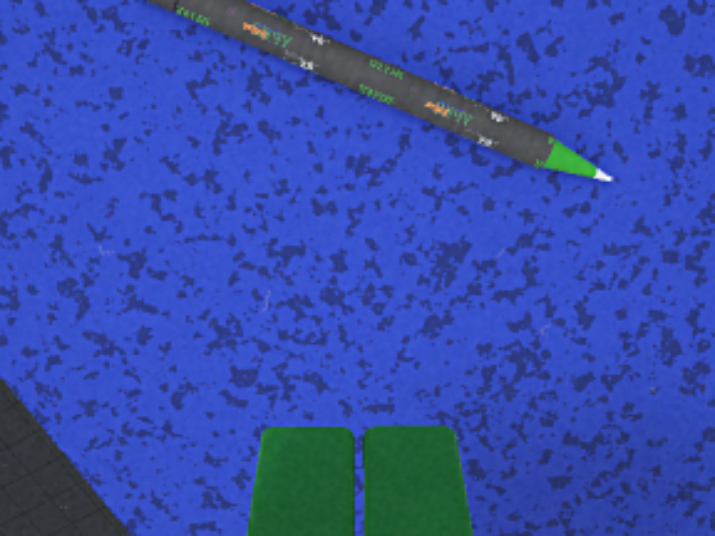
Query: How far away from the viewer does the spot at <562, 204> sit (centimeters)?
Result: 27.1
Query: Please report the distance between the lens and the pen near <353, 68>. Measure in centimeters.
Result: 24.7
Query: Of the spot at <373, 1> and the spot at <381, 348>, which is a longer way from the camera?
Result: spot at <381, 348>
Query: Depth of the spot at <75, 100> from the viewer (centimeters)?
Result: 26.2
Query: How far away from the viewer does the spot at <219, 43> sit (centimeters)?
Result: 25.5
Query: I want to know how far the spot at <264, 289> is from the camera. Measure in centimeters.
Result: 28.3
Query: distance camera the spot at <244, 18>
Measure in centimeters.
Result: 24.3
